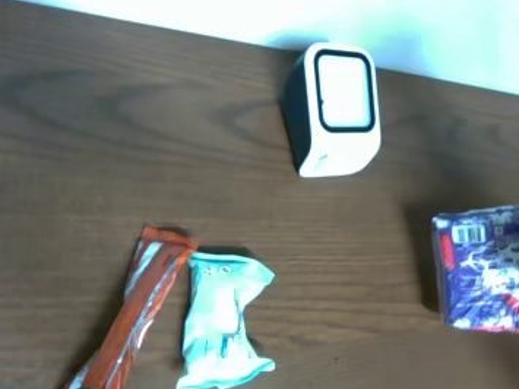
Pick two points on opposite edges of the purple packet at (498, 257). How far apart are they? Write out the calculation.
Real span ≈ 12.4 cm
Opposite edges: (494, 208), (504, 331)
Apparent span = √((504 − 494)² + (331 − 208)²) = 123 px
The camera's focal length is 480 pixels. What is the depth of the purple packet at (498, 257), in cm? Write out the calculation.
Distance = focal length × real span / apparent span = 480 × 12.4 / 123 = 48.4 cm
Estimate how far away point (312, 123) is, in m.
0.48
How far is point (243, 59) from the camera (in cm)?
54.1
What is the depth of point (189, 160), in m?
0.47
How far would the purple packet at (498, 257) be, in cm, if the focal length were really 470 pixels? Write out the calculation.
Distance = focal length × real span / apparent span = 470 × 12.4 / 123 = 47.4 cm
